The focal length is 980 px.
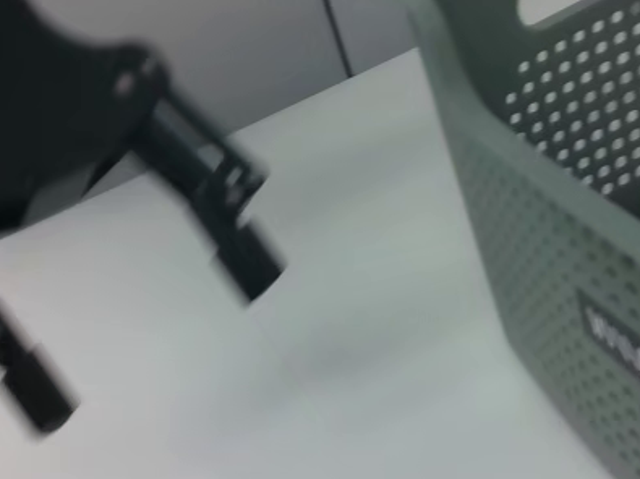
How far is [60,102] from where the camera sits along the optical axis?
11.78 inches

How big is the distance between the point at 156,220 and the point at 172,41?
191 millimetres

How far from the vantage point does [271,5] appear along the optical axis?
824 mm

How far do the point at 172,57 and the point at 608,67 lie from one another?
45.0 cm

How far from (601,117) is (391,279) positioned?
14.6cm

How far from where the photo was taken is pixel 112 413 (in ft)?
1.746

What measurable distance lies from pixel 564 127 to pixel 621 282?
0.189 meters

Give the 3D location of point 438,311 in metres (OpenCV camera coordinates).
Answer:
(0.062, 0.038, 0.508)

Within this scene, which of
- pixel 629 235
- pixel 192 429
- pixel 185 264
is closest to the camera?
pixel 629 235

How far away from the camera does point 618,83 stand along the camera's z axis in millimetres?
462

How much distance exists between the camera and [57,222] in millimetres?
747

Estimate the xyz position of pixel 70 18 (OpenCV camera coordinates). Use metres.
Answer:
(-0.193, -0.171, 0.790)

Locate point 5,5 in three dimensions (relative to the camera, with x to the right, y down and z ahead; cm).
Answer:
(-8.9, -6.6, 28.9)

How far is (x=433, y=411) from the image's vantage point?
449 mm

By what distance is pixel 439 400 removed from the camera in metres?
0.454

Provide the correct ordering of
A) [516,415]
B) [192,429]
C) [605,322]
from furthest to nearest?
[192,429]
[516,415]
[605,322]

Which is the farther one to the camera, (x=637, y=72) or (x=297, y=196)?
(x=297, y=196)

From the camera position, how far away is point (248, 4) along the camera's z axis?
0.819 metres

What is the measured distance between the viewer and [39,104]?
296mm

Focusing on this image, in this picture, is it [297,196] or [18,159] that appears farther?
[297,196]

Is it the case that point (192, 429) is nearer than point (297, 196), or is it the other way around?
point (192, 429)

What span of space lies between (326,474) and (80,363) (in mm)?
204
